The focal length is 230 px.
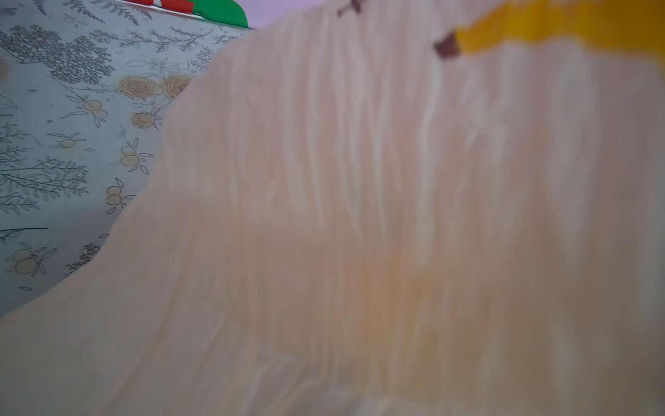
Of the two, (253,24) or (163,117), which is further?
(253,24)

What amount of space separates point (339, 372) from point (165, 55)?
33.6 cm

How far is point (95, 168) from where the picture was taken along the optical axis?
0.625 ft

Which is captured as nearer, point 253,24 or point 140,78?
point 140,78

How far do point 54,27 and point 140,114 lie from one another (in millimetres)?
114

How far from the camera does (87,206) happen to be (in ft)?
0.59

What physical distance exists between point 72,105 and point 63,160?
54 millimetres

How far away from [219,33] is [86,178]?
0.24m

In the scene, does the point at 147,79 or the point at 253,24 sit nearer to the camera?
the point at 147,79

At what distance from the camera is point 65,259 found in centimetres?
16.2

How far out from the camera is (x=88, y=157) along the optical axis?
0.629ft

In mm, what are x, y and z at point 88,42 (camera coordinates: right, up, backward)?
(-232, 164, -230)

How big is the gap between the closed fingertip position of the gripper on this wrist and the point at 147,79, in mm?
296

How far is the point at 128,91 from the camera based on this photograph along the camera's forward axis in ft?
0.74

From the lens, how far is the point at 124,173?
0.20 meters

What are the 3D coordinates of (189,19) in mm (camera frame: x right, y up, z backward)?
(-169, 236, -295)

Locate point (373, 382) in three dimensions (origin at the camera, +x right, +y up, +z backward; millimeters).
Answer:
(26, -78, -119)

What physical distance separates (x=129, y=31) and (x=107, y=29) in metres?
0.02

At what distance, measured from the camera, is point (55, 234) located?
0.17m

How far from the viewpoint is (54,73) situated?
0.679ft

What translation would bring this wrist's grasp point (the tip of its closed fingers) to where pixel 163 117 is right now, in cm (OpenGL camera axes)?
(-15.8, 14.4, -13.7)

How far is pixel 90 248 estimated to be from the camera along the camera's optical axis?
0.17m

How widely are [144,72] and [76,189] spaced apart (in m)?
0.14
